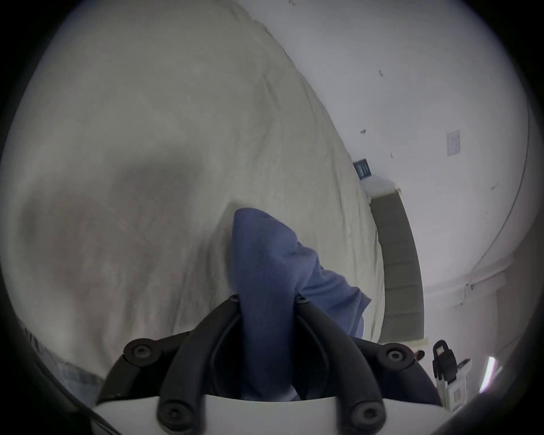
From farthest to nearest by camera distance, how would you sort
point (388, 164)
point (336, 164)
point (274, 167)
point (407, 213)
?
point (407, 213) → point (388, 164) → point (336, 164) → point (274, 167)

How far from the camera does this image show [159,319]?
6.8 centimetres

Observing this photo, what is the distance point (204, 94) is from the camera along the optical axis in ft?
0.400

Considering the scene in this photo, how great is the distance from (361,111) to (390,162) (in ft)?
1.581

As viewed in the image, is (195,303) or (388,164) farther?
(388,164)

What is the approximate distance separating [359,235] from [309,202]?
393 millimetres

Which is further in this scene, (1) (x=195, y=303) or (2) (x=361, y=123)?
(2) (x=361, y=123)

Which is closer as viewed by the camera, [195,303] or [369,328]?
[195,303]

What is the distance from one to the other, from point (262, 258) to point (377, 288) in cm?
94.8

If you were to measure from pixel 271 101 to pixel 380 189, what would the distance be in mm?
1379

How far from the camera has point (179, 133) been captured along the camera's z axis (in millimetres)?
101

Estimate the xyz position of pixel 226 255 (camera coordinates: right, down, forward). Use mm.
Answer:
(-35, 28, 118)

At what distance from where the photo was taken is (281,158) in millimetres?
205

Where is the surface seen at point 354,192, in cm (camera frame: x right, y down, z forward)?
(36.6, -11.5, 65.2)

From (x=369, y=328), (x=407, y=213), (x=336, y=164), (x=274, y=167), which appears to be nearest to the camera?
(x=274, y=167)

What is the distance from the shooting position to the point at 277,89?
0.257 meters

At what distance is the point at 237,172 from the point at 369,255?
73.6cm

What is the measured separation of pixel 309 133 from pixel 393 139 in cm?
101.8

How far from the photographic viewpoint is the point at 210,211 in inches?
4.50

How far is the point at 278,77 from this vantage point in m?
0.288

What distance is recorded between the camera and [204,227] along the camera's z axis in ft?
0.354

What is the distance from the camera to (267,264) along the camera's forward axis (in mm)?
96

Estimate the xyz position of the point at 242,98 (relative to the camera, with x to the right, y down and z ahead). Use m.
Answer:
(-0.037, -0.152, 0.166)
